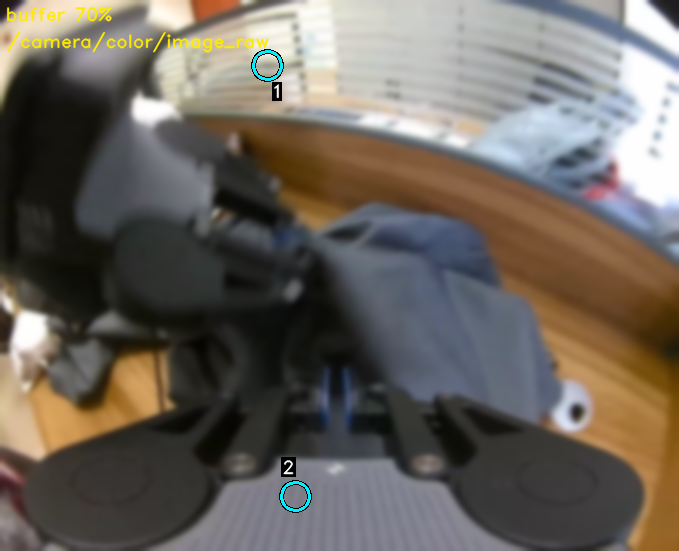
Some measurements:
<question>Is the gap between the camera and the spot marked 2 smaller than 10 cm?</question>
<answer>Yes</answer>
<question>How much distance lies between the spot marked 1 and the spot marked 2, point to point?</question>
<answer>About 51.8 cm</answer>
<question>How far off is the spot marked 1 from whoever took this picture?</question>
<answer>About 38.3 cm</answer>
